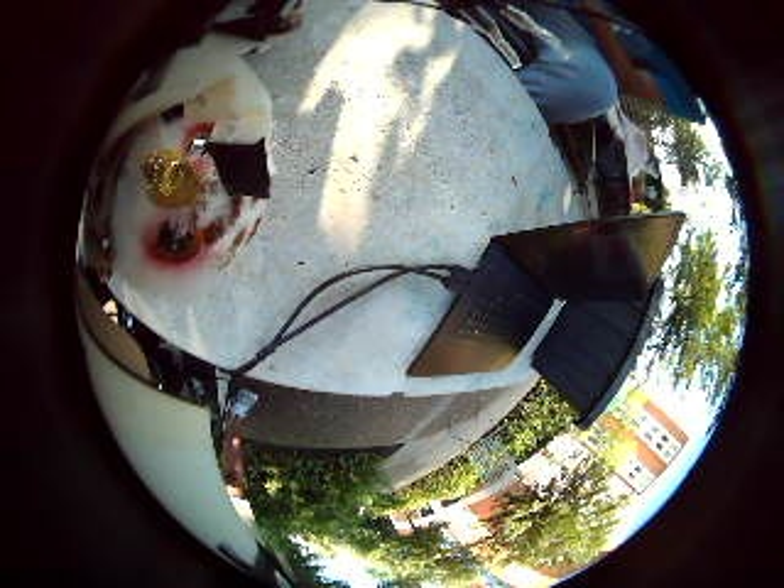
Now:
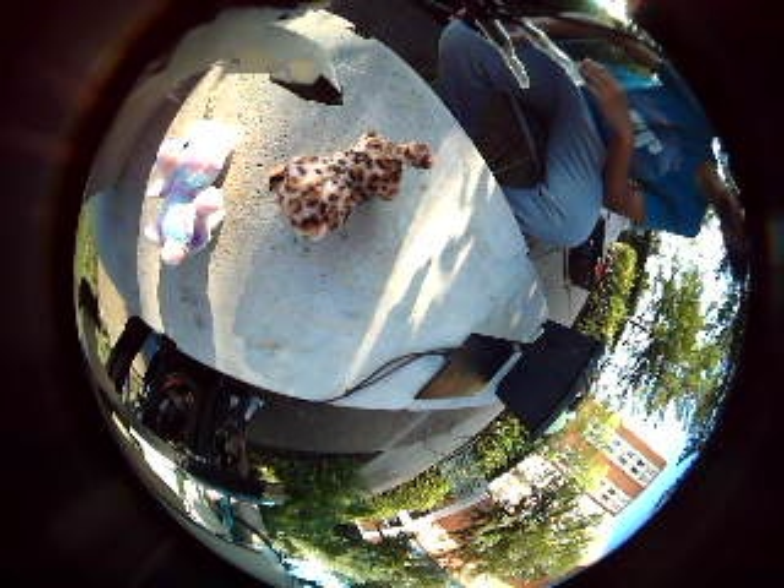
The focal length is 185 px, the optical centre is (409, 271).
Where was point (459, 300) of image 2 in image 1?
[452, 157]
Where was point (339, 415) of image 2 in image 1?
[349, 406]
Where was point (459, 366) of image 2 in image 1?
[478, 309]
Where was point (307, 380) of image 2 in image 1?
[204, 323]
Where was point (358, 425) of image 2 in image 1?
[373, 416]
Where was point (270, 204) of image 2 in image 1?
out of view
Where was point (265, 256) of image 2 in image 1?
out of view
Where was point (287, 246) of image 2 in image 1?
out of view
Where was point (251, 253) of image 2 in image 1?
out of view
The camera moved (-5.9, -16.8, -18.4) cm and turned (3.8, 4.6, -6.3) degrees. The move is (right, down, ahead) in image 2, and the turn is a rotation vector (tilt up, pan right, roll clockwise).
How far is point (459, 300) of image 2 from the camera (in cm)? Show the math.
Match in image 1: (452, 157)
Lens distortion: too large to triangulate
Estimated depth ≈ 37.6 cm
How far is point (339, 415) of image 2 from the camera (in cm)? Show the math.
Match in image 1: (349, 406)
Lens distortion: too large to triangulate
Estimated depth ≈ 110.3 cm
